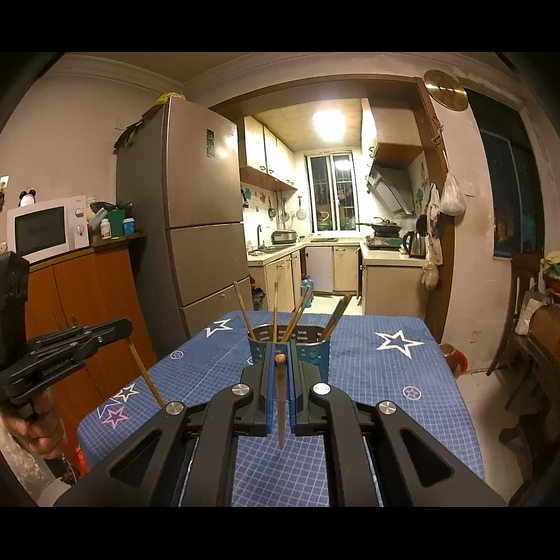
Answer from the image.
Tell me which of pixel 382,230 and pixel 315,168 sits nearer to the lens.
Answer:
pixel 382,230
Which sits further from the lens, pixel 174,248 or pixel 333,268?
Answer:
pixel 333,268
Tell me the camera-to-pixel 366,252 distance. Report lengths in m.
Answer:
about 1.81 meters
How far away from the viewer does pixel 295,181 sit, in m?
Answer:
about 3.07 meters
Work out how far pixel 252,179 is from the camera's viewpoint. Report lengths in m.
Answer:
about 2.32 meters
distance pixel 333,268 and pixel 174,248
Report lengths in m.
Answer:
about 2.47 meters
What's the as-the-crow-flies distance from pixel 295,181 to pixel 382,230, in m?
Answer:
about 1.78 meters
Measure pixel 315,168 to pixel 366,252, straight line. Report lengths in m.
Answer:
about 2.14 meters
